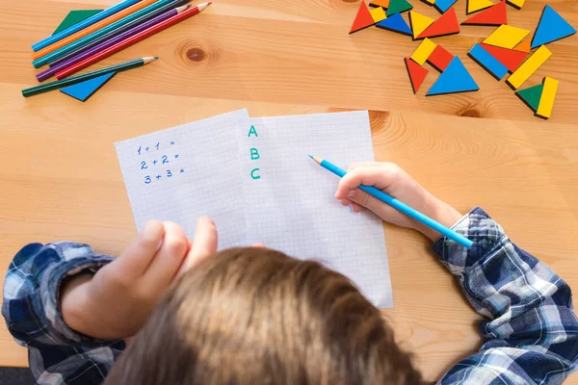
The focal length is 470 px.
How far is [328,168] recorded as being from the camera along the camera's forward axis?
0.63 metres

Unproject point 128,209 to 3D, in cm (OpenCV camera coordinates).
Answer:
(-22, 2, 63)

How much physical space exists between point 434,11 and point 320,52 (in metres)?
0.19

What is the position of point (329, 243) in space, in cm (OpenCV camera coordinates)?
(6, 7, 64)

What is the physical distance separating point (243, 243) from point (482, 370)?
34 cm

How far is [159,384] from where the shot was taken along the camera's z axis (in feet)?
1.20

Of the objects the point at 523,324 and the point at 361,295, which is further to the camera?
the point at 523,324

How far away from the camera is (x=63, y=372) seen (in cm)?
56

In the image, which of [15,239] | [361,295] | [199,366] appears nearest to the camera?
[199,366]

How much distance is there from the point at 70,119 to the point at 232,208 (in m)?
0.25

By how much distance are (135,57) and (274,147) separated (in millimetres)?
237

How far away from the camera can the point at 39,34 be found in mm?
657

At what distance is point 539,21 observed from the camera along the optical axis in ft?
2.33

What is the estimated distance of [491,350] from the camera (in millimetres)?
598

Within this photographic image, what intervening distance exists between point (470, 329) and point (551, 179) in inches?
9.7

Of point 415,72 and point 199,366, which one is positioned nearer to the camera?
point 199,366

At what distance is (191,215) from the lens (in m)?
0.63

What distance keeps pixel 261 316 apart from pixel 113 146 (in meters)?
0.38

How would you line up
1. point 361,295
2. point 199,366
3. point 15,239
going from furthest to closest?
point 15,239, point 361,295, point 199,366

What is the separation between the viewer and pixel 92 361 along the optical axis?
0.57 meters

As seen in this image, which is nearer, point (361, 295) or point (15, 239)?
point (361, 295)

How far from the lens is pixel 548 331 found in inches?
23.6

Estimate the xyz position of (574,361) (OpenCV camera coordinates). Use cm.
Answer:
(37, 22, 61)
